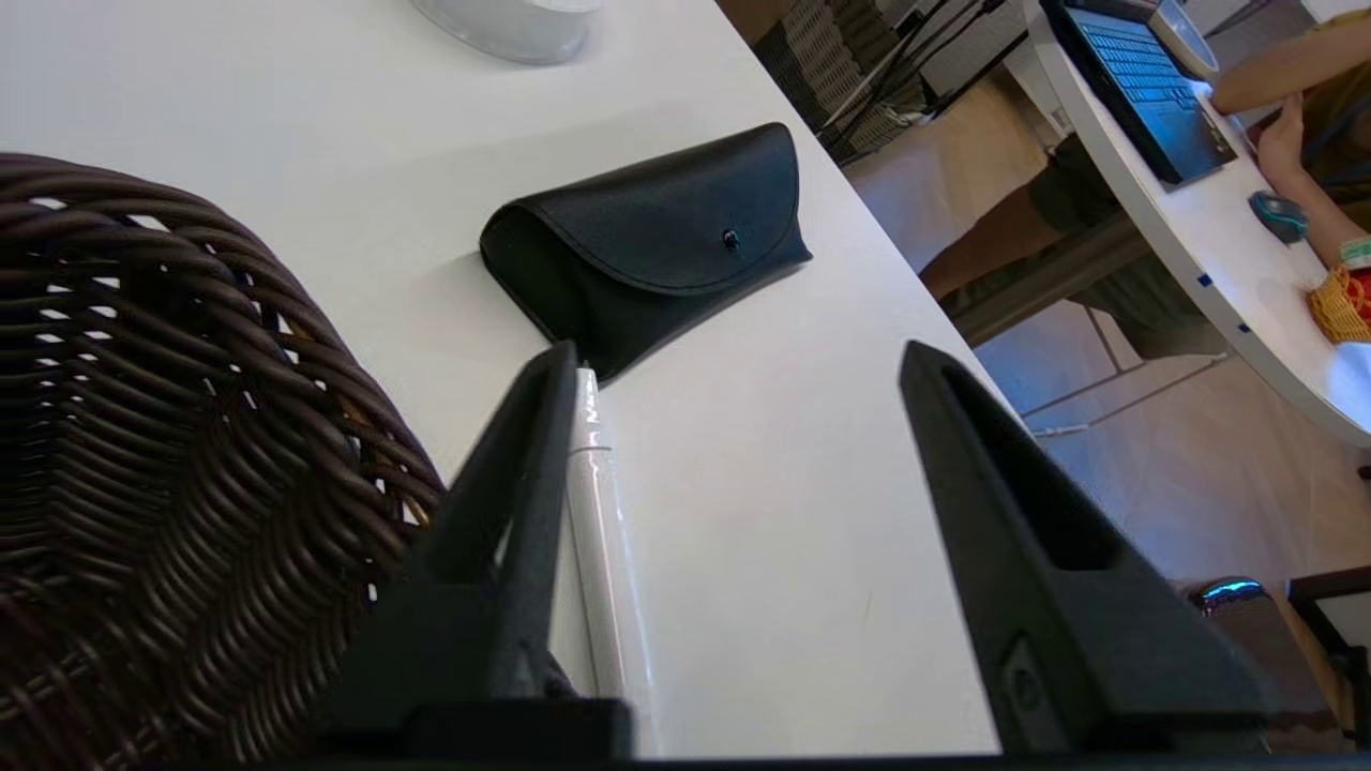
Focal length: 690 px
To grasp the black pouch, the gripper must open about 2.9 in.
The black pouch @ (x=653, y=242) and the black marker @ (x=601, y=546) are 4.7 in apart.
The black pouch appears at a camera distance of 10.9 in.
